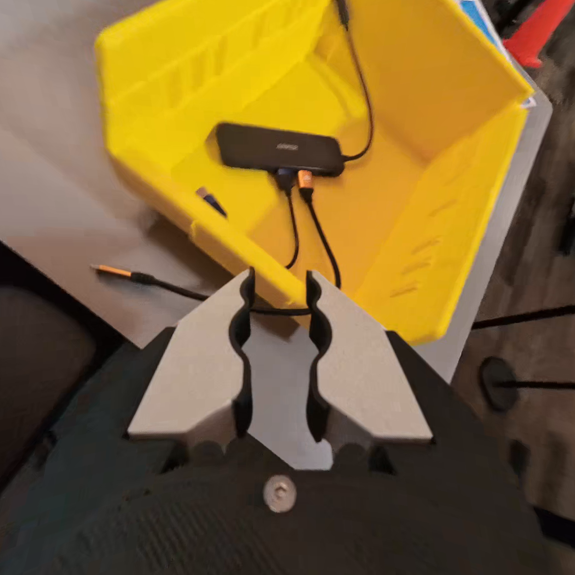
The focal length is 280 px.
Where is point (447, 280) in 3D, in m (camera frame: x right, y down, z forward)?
(0.097, -0.004, 0.175)

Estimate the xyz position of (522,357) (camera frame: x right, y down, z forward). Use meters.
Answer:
(1.190, 0.358, 1.467)

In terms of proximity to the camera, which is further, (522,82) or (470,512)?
(522,82)

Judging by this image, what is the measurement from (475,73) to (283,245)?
244 mm

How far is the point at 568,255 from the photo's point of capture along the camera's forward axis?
1.884 meters

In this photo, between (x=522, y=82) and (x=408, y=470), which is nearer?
(x=408, y=470)

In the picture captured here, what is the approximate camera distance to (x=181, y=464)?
2.43 inches

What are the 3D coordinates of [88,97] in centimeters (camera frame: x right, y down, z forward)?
(-15.3, -14.5, 21.8)

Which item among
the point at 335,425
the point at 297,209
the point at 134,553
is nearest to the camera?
the point at 134,553

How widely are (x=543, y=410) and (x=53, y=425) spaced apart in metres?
1.965

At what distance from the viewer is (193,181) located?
229 millimetres

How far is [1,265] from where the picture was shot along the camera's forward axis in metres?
0.175

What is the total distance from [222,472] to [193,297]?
14.8cm

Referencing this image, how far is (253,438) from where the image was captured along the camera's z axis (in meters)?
0.190

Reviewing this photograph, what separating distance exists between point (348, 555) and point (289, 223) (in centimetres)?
23.4

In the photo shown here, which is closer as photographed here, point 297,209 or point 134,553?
point 134,553

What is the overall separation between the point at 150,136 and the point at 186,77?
42 millimetres

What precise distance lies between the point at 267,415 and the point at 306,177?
0.666ft

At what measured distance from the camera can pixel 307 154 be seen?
0.876 ft

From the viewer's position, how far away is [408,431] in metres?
0.063

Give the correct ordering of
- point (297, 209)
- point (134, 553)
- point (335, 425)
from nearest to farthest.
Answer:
point (134, 553)
point (335, 425)
point (297, 209)

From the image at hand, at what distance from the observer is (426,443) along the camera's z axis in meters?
0.062

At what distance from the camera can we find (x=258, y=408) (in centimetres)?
20.4
